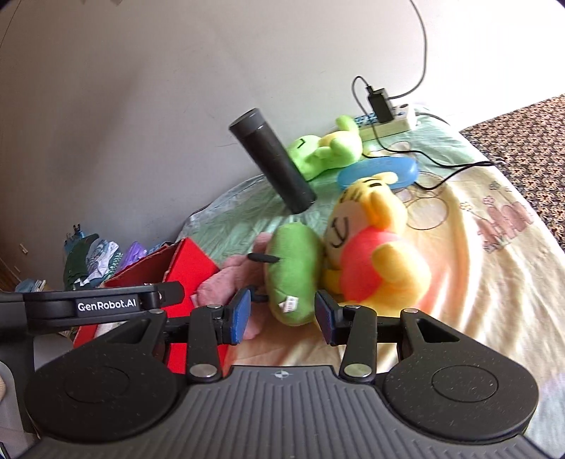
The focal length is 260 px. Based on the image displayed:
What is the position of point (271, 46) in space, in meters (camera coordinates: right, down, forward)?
(-0.031, -0.433, 0.509)

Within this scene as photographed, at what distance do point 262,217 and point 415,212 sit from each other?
31.2 centimetres

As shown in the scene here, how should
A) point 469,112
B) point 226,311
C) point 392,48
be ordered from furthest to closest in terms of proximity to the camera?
point 469,112, point 392,48, point 226,311

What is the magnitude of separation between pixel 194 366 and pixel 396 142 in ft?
1.731

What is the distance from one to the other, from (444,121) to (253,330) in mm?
535

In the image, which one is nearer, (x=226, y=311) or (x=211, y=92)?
(x=226, y=311)

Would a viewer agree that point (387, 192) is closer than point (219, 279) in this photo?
Yes

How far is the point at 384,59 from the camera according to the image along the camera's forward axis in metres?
0.502

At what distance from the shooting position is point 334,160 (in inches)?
19.11

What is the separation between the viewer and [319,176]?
539mm

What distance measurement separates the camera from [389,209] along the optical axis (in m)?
0.238

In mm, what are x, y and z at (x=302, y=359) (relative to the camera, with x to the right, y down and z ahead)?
(20, 146, 270)

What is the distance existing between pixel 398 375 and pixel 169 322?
0.253ft

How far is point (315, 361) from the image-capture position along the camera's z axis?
0.261 meters

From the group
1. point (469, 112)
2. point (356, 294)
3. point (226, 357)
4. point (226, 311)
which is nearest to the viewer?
point (226, 311)

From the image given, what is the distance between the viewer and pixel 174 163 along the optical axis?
28.60 inches

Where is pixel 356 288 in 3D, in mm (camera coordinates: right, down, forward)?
(70, 56, 242)

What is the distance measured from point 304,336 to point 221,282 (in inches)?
4.92

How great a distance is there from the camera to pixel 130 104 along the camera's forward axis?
605 mm

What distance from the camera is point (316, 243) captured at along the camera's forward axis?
313 mm

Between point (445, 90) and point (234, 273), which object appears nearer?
point (234, 273)

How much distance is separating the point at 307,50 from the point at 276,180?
1.131 feet

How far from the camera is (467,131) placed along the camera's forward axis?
0.561 metres
